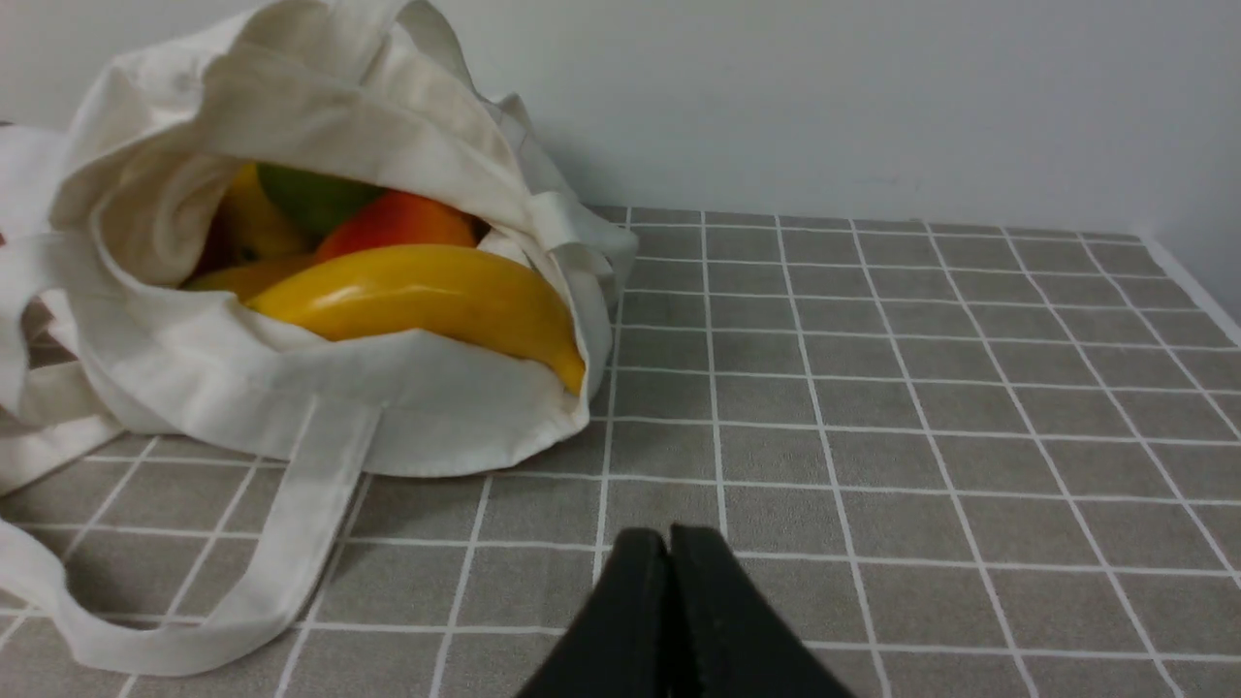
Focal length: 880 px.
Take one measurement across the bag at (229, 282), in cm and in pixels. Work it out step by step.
True size ≈ 17.6 cm
Opposite edges: (94, 83), (359, 474)
Size in the image = √((359 − 94)² + (474 − 83)²) = 472 px
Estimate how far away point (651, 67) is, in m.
0.54
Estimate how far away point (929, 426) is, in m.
0.42
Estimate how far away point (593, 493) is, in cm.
37.5
